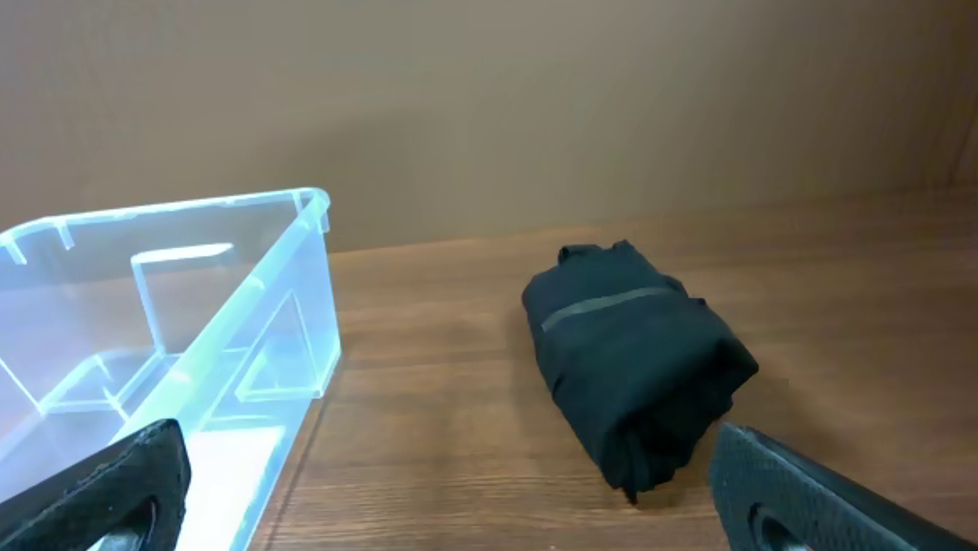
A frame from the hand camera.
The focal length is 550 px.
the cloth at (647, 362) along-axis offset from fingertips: 0.163 m
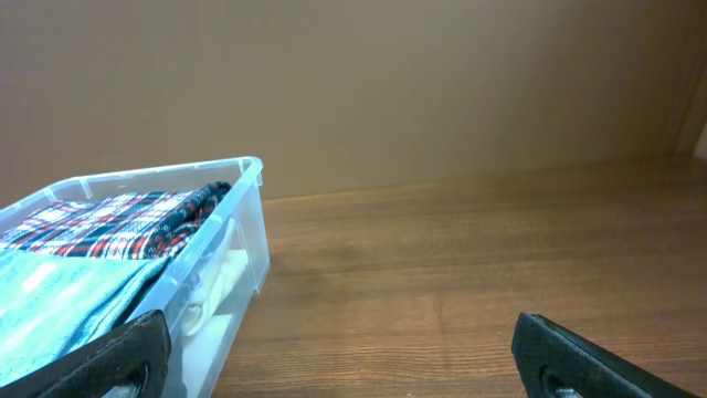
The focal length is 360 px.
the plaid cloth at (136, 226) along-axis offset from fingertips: 0.206 m
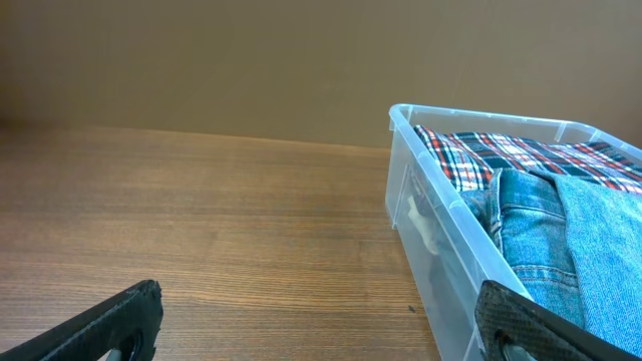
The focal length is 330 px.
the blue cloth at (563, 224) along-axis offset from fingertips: 0.109 m
